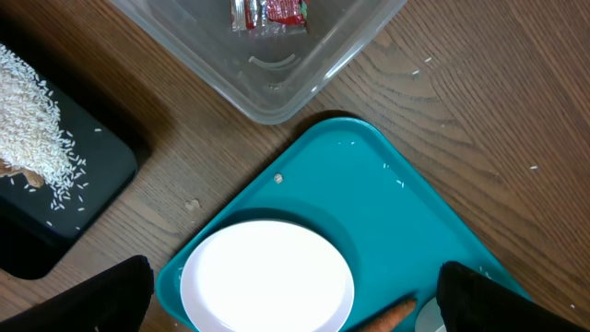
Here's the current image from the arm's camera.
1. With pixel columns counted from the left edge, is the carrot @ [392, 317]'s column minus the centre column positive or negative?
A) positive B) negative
A
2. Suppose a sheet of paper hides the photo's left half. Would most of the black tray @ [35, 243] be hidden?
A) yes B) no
A
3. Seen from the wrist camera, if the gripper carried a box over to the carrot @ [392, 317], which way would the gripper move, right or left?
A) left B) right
B
